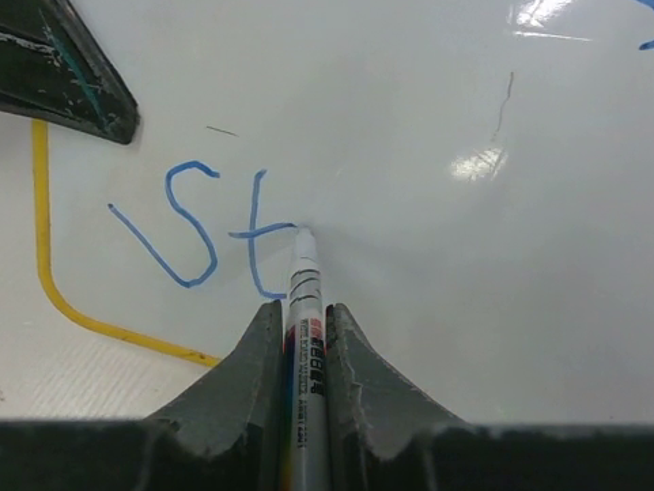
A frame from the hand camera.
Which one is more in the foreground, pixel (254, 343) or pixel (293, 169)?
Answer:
pixel (254, 343)
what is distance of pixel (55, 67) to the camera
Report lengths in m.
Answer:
0.189
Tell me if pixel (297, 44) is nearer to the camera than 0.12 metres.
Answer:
no
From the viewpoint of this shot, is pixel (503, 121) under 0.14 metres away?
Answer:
no
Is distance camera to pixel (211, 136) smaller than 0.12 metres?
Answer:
no
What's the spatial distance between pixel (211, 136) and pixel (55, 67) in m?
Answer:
0.055
